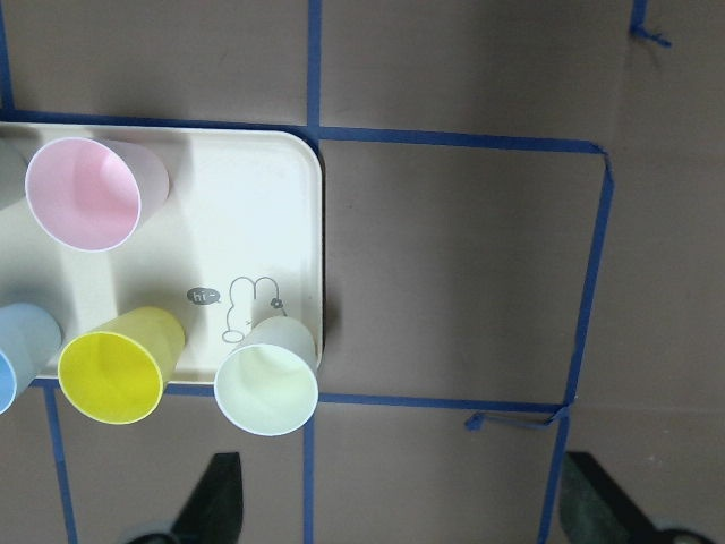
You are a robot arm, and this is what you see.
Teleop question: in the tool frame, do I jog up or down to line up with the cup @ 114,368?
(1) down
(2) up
(1)
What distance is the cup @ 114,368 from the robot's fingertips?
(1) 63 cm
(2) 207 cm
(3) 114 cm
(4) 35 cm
(4)
